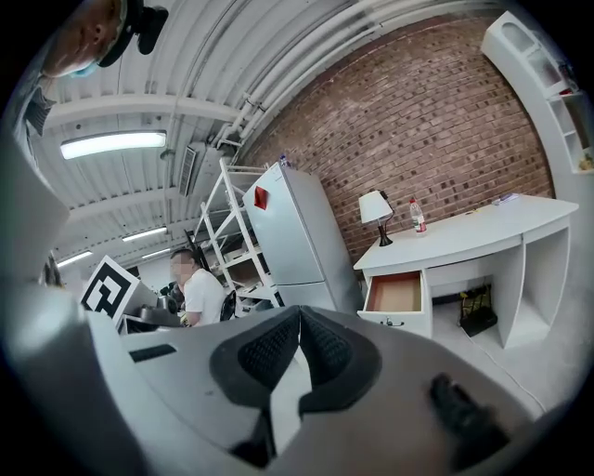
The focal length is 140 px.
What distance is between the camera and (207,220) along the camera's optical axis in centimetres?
183.1

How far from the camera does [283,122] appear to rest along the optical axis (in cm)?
142.9

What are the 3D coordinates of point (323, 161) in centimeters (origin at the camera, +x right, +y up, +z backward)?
(24.0, 75.5, -130.0)

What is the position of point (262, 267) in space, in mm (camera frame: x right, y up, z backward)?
(-335, -276, -1220)

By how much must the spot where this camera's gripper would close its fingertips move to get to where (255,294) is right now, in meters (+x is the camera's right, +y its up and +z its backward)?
(-0.463, -0.566, -1.299)

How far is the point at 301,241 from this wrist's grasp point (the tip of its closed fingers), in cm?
80.6

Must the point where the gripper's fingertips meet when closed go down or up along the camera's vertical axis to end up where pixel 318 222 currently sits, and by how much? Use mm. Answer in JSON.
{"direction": "up", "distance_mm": 158}

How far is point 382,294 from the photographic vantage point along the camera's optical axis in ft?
2.431

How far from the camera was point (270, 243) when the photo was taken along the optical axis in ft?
3.612

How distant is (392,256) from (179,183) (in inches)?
126.11

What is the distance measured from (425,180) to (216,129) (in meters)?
2.627

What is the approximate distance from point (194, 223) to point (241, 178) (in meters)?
3.949

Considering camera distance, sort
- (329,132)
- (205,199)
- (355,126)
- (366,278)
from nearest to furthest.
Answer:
(366,278) < (355,126) < (329,132) < (205,199)

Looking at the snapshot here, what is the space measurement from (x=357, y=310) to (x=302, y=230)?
0.947 m

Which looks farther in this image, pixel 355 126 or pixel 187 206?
pixel 187 206

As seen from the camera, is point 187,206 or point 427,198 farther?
point 187,206

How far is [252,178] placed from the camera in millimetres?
1596

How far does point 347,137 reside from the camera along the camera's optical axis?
1.093 meters

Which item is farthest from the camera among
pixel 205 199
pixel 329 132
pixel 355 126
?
pixel 205 199

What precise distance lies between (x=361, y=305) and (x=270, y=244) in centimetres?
107.6

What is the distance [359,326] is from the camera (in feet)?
0.216

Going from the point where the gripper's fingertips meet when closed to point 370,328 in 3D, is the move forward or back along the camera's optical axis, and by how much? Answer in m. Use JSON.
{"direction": "back", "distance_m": 0.045}

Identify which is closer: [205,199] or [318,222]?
[318,222]

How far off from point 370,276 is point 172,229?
545.0 centimetres

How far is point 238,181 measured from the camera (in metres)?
1.492

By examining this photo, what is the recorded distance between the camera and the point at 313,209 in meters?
1.046

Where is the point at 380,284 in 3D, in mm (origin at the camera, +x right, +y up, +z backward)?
(518, -311, -805)
